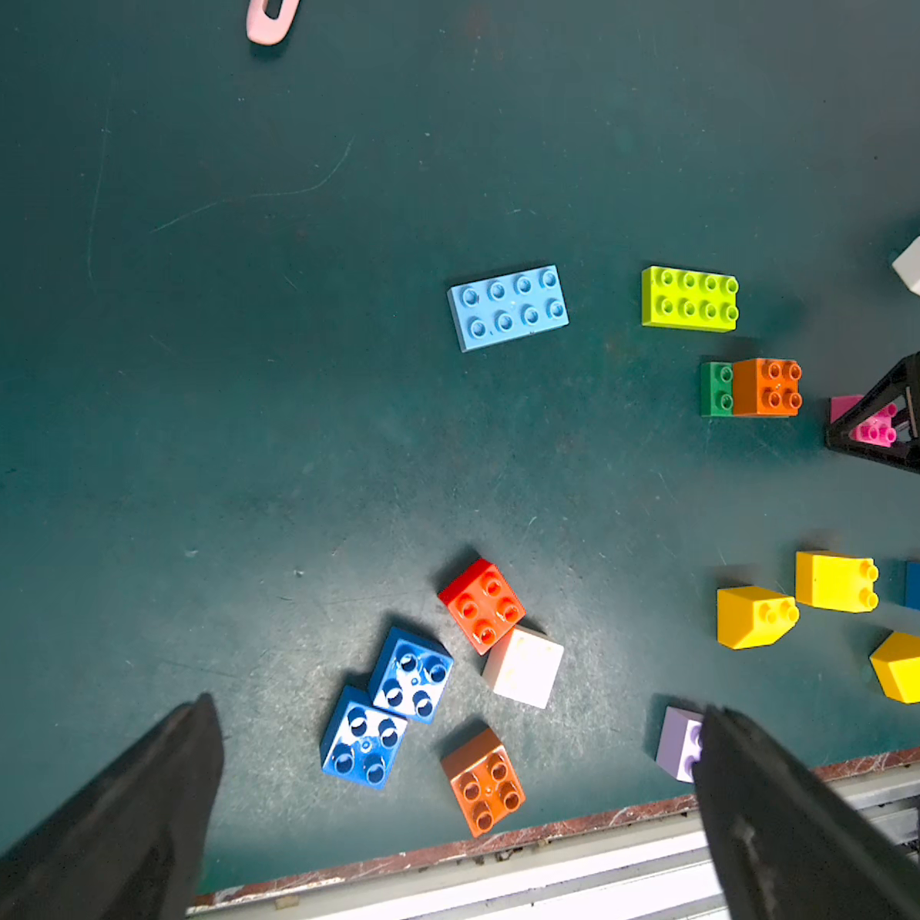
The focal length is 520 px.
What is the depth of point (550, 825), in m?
0.292
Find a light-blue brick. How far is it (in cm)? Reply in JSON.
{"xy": [505, 308], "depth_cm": 27.5}
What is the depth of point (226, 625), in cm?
24.1
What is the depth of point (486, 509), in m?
0.280
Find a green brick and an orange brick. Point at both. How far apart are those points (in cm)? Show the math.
Green brick: pixel (716, 375), depth ≈ 31.5 cm
Orange brick: pixel (480, 773), depth ≈ 26.5 cm
Gap in the image plane ≈ 24.6 cm
Depth gap = 31.5 − 26.5 = 5.0 cm
Distance = √(gap in the image plane² + depth gap²) = √(24.6² + 5.0²) = 25.1 cm
